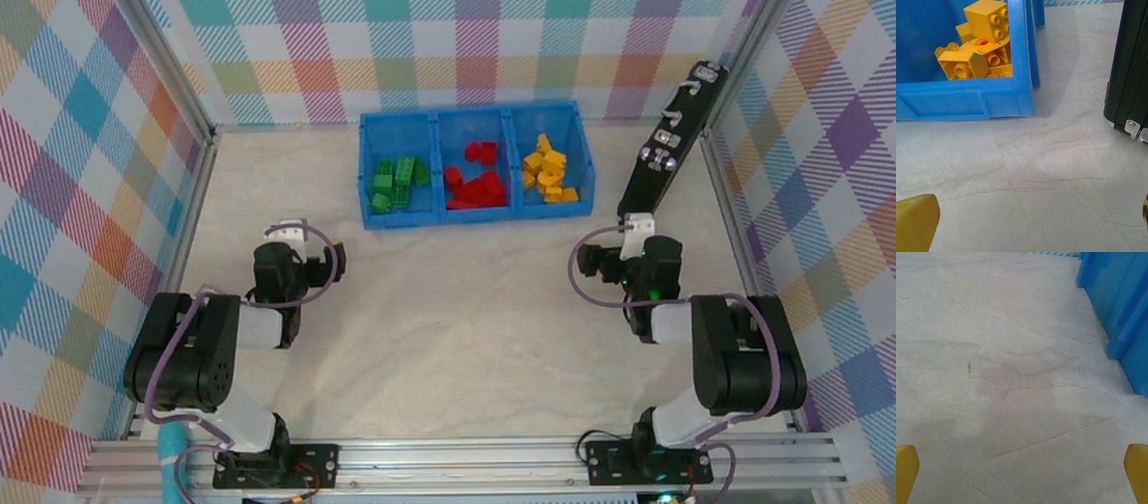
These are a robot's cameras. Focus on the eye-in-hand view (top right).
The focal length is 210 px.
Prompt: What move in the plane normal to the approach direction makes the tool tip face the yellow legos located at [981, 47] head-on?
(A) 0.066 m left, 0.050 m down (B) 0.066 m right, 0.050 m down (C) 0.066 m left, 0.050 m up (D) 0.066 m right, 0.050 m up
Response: C

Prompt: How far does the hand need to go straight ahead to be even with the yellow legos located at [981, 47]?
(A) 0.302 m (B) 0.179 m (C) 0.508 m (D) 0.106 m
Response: B

